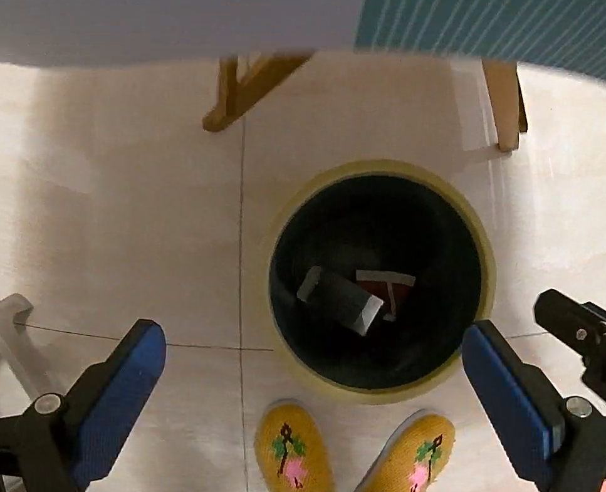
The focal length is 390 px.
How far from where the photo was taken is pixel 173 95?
0.614 meters

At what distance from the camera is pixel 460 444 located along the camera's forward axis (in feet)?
1.895

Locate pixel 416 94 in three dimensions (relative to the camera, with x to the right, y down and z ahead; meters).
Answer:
(0.196, -0.259, 0.608)

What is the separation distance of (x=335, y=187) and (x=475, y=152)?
36.4cm

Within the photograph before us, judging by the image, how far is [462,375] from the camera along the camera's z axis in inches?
22.96

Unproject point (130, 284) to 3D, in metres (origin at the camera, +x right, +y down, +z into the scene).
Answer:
(-0.290, 0.069, 0.603)

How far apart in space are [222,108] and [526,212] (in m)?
0.531

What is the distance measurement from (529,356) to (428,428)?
226mm

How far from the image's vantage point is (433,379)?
34.8 cm

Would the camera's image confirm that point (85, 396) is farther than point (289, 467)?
No

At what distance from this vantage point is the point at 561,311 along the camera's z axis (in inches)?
5.52

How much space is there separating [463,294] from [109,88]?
0.680 metres

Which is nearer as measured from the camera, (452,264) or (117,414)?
(117,414)

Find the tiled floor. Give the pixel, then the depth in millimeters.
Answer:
(91,234), 607 millimeters

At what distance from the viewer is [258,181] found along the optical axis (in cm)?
60.7

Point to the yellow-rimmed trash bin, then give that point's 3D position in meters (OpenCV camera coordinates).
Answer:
(482,246), at (0.178, 0.003, 0.353)

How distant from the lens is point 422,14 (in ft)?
0.218

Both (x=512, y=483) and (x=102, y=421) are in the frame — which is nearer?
(x=102, y=421)

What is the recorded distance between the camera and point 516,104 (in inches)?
15.51
